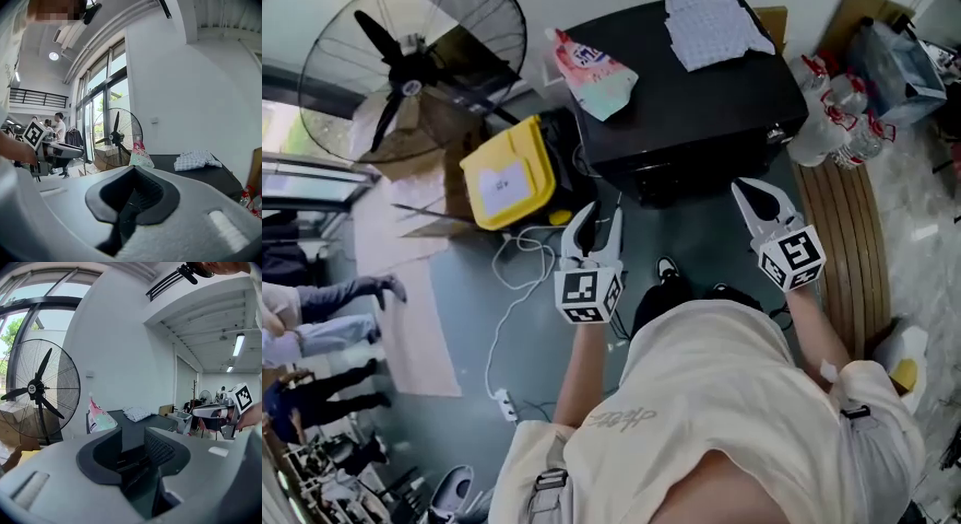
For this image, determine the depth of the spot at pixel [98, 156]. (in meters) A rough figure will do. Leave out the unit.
1.3
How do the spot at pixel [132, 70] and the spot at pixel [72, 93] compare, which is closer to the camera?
spot at pixel [132, 70]
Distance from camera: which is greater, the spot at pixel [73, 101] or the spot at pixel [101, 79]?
spot at pixel [73, 101]
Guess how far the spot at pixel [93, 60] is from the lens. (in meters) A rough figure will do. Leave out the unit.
2.5
